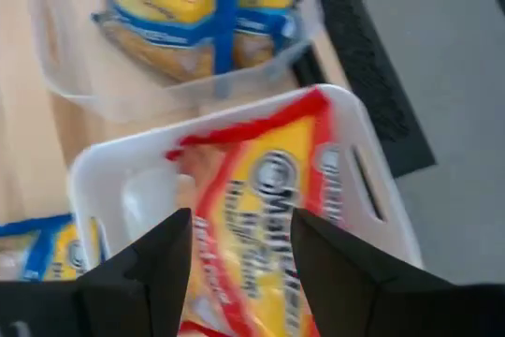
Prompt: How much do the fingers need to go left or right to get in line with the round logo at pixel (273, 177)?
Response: 2.4 centimeters right, roughly.

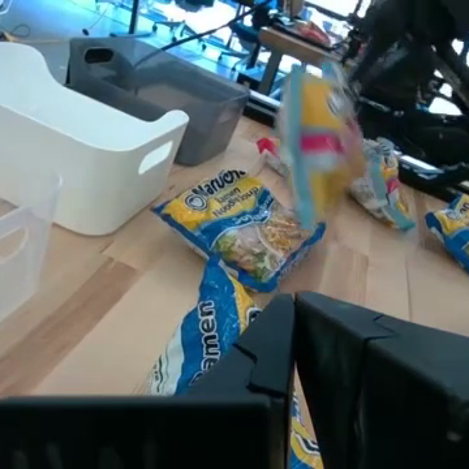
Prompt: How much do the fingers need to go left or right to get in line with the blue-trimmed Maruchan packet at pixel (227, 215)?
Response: 3.3 centimeters left, roughly.

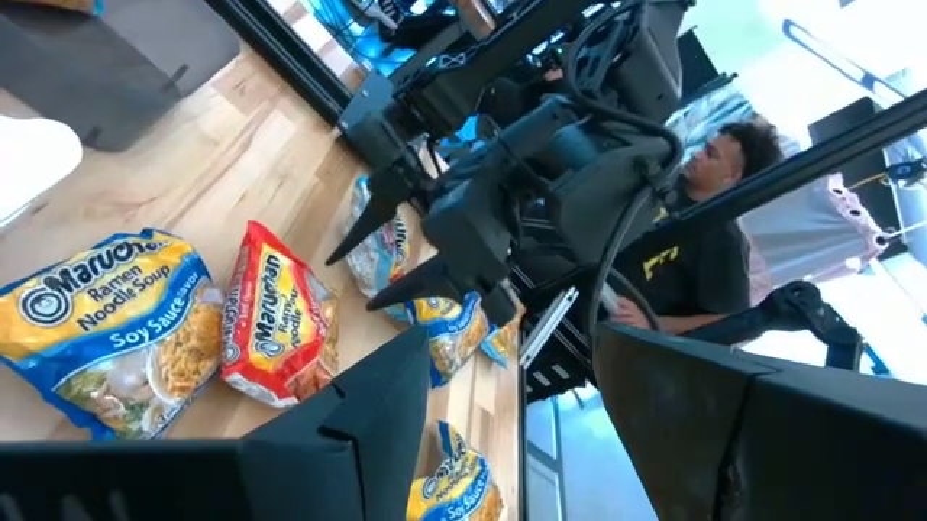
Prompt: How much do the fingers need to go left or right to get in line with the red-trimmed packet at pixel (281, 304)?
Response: 15.2 centimeters left, roughly.

